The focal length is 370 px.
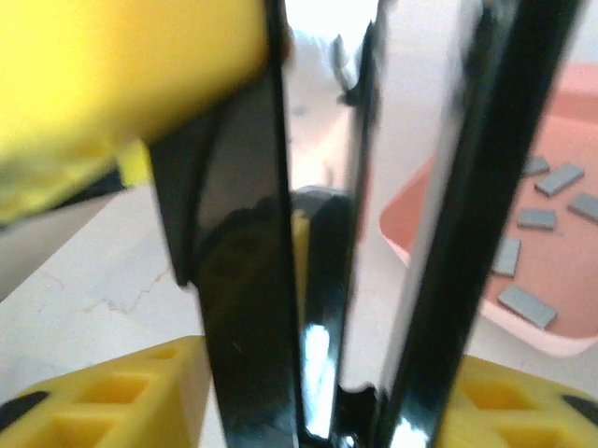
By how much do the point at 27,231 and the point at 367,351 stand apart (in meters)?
0.520

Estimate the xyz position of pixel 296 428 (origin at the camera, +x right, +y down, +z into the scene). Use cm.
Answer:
(0.0, 4.2, 7.4)

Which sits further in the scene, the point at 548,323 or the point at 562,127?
the point at 562,127

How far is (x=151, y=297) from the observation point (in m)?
0.350

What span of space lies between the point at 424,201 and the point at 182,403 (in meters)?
0.223

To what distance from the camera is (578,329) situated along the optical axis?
192 millimetres

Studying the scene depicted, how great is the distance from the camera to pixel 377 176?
0.319 m

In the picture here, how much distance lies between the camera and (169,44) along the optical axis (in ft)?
0.140

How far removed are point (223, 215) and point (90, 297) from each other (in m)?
0.404

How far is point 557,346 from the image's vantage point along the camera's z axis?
0.606ft

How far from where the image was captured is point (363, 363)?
230mm

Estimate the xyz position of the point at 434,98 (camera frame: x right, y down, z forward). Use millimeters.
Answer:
(131, -120, 349)

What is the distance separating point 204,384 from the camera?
0.296ft

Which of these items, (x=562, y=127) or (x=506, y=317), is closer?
(x=506, y=317)

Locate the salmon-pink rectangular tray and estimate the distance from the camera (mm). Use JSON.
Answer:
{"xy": [400, 217], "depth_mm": 250}

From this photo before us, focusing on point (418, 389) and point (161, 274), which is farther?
point (161, 274)

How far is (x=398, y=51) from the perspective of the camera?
0.422 m

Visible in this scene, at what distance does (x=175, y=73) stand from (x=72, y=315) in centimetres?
42.6
